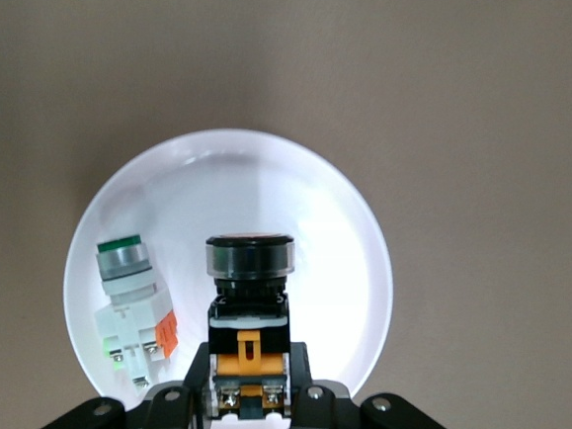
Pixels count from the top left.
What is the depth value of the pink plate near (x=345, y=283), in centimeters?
22.9 centimeters
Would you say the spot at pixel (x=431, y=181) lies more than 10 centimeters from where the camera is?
yes
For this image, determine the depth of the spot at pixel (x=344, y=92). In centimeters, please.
23.5 centimeters
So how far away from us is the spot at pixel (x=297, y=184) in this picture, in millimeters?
224 millimeters
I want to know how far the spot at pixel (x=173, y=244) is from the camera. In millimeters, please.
221 millimeters
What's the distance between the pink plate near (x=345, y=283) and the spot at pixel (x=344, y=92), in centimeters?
11.5 centimeters
